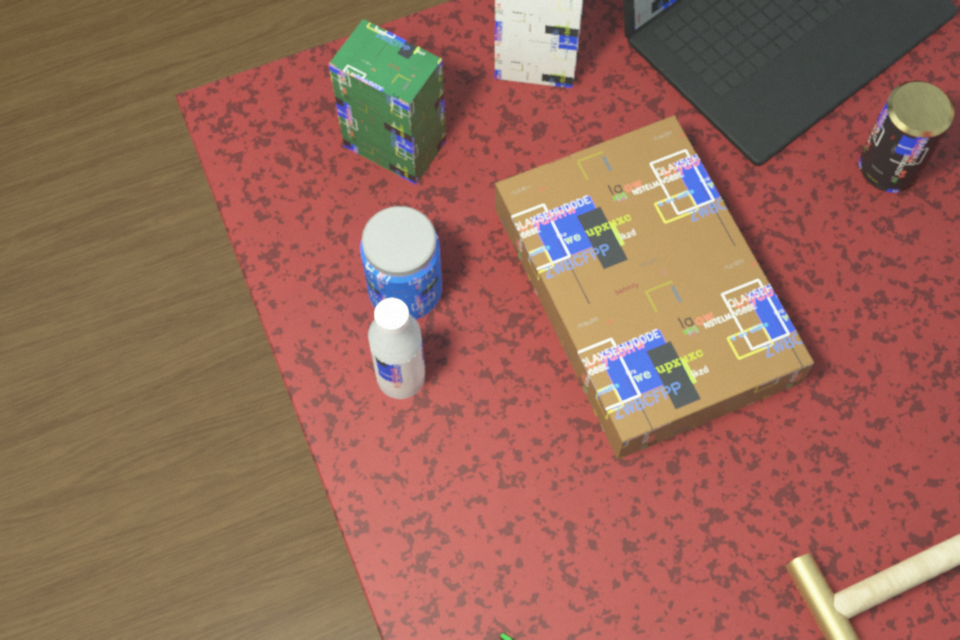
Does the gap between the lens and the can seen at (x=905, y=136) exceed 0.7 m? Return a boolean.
true
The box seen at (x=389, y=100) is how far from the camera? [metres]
1.35
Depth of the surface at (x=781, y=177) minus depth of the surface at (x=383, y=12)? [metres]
-1.20
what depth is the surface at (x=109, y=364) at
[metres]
2.40
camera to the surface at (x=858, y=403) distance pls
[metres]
1.38
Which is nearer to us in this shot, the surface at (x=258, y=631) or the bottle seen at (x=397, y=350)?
bottle seen at (x=397, y=350)
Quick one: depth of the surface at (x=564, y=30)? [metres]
1.43
